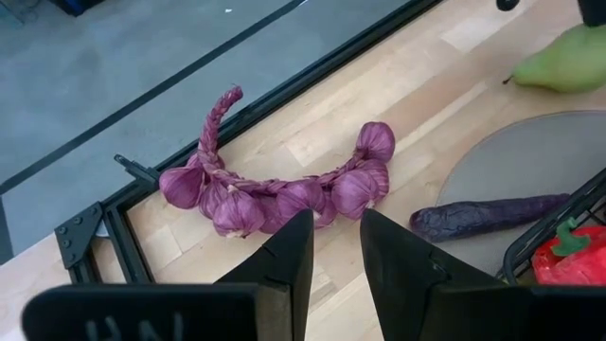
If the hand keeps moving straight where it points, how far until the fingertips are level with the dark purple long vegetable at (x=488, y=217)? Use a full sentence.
Moving straight along its axis, the tool tip reaches the level of the dark purple long vegetable at (x=488, y=217) after 17.4 centimetres.
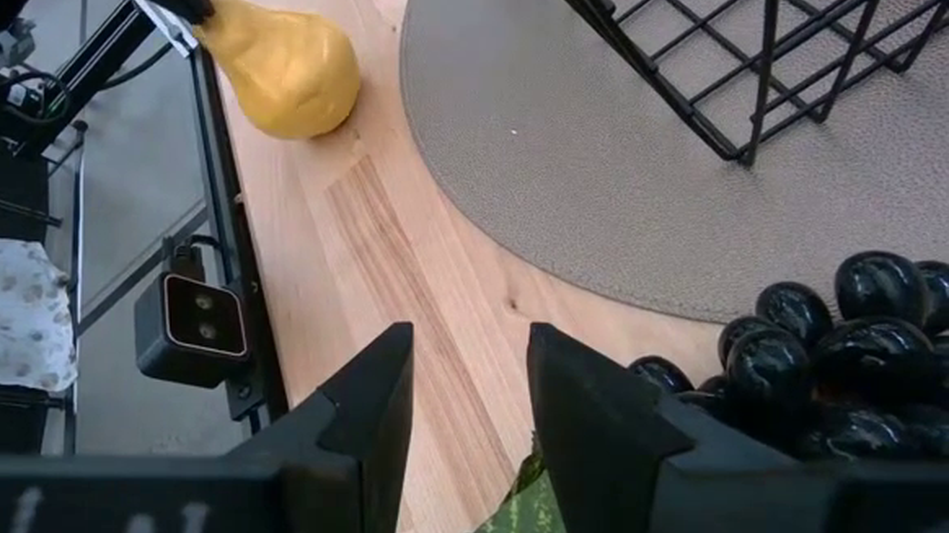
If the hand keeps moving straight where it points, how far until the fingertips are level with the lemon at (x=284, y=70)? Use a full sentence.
Moving straight along its axis, the tool tip reaches the level of the lemon at (x=284, y=70) after 19.0 centimetres.
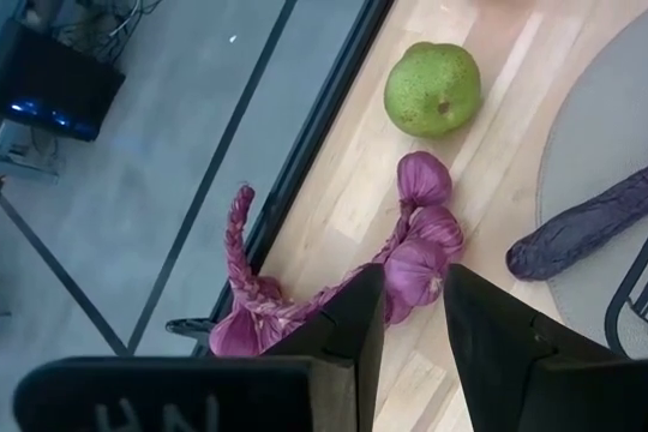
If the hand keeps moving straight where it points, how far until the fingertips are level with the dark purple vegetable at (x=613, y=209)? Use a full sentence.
Moving straight along its axis, the tool tip reaches the level of the dark purple vegetable at (x=613, y=209) after 15.3 centimetres.
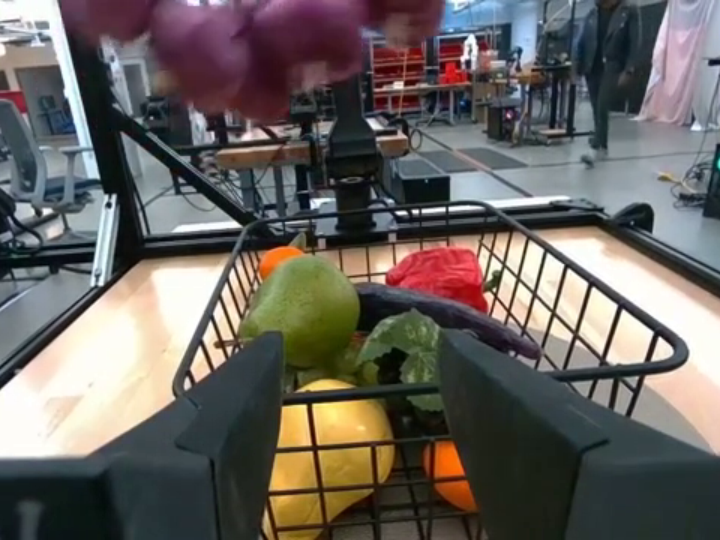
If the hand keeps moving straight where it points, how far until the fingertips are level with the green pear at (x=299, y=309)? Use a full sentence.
Moving straight along its axis, the tool tip reaches the level of the green pear at (x=299, y=309) after 18.2 centimetres.
